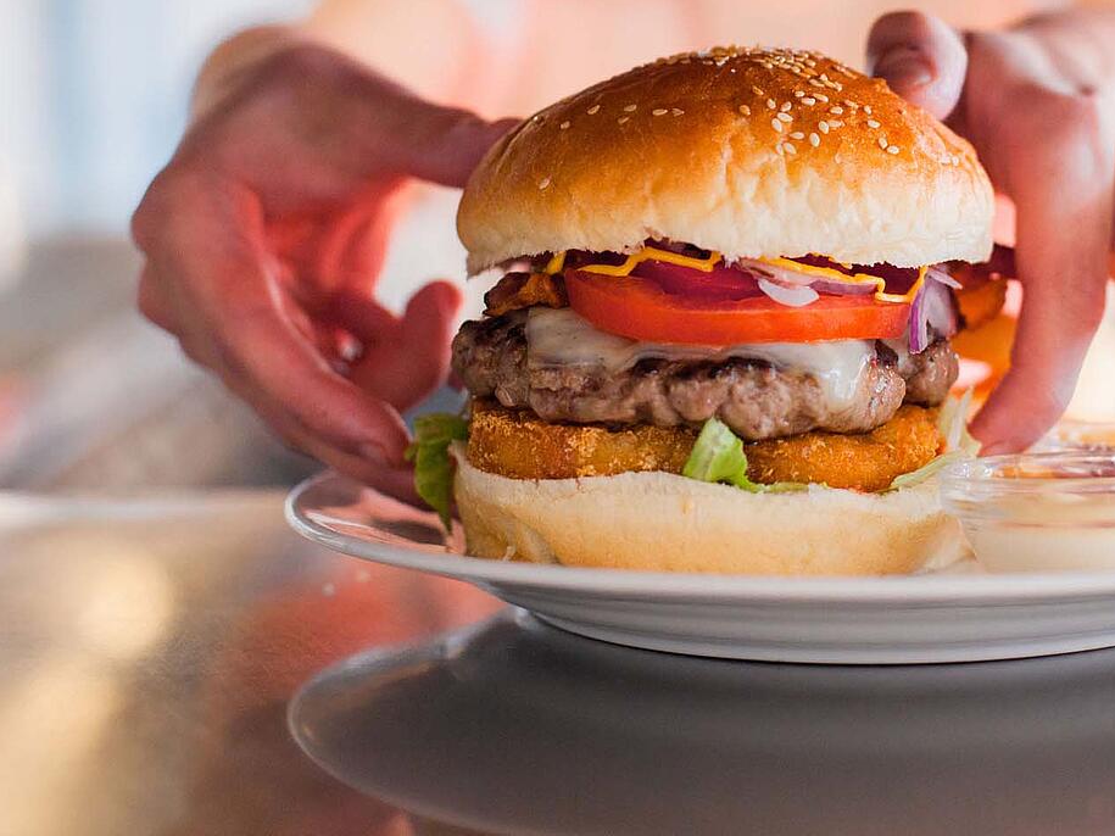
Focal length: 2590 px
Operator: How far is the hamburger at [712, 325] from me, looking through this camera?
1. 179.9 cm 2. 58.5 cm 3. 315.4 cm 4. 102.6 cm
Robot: 2.
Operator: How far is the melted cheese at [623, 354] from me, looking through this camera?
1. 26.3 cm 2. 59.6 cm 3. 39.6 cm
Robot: 2.
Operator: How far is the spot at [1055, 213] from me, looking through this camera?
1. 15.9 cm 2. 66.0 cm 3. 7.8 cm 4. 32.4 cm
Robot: 2.
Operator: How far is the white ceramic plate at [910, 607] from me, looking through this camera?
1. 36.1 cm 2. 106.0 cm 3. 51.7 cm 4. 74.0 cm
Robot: 3.
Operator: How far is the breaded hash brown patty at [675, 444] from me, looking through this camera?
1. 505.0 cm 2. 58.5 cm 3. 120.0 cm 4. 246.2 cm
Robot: 2.
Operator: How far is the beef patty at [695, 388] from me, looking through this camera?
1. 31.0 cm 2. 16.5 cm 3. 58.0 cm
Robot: 3.
